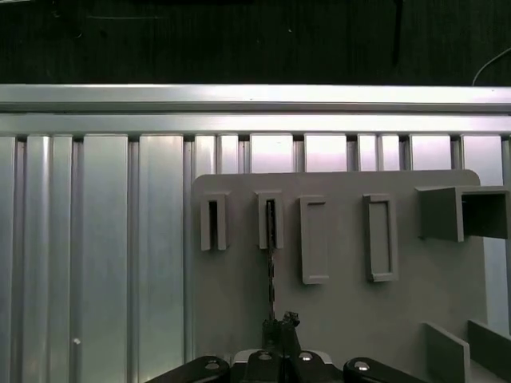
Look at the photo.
If a crop mistakenly cut the grey holder block at pixel x=380, y=223 out of the photo, which half was kept, left or right?
left

If something struck the grey holder tray at pixel x=380, y=290 on its right as seen in the photo, would the grey holder tray at pixel x=380, y=290 move toward the middle or the edge of the frame?
the middle

